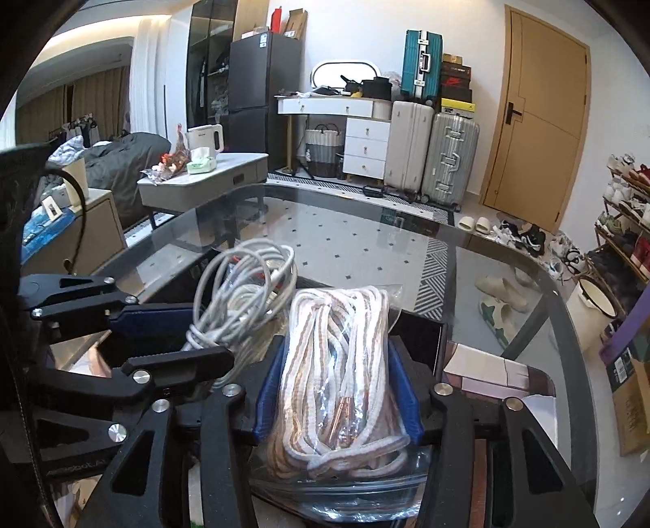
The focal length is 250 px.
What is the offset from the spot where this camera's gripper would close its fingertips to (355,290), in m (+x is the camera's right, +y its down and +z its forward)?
(0.008, -0.032, -0.001)

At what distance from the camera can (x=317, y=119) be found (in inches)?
78.92

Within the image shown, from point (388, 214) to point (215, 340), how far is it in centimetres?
40.3

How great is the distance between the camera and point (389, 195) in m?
1.808

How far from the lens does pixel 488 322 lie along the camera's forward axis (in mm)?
248

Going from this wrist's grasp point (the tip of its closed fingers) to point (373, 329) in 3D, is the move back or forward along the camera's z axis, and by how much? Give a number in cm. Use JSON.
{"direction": "back", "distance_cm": 1.9}

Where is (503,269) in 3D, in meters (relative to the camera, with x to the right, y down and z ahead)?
(0.281, -0.021, 0.353)

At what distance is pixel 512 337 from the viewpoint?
22.7cm

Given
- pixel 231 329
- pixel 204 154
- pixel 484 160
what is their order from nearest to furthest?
1. pixel 231 329
2. pixel 204 154
3. pixel 484 160

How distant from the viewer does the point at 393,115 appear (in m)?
1.481

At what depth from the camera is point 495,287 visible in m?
0.305

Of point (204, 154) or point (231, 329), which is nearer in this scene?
point (231, 329)

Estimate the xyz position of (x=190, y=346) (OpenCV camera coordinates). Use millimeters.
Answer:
(-78, 34, 114)

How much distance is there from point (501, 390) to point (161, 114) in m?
3.877

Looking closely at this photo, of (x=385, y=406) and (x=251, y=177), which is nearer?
(x=385, y=406)

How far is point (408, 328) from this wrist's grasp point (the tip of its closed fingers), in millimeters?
44

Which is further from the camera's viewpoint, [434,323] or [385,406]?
[434,323]

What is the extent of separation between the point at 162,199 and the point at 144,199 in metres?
0.232

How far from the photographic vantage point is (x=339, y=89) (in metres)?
1.623

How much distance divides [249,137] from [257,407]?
2492 millimetres

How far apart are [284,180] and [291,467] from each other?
2.141m

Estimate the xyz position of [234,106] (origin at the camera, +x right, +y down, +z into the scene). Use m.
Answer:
(-1.000, -1.704, 1.829)

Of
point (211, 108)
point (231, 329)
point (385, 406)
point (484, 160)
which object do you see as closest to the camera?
point (385, 406)

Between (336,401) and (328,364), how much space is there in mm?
17

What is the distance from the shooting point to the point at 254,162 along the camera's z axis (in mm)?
1155

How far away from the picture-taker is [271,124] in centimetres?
187.1

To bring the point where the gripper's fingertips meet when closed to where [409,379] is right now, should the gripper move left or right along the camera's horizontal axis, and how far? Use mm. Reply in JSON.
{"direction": "right", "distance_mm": 25}
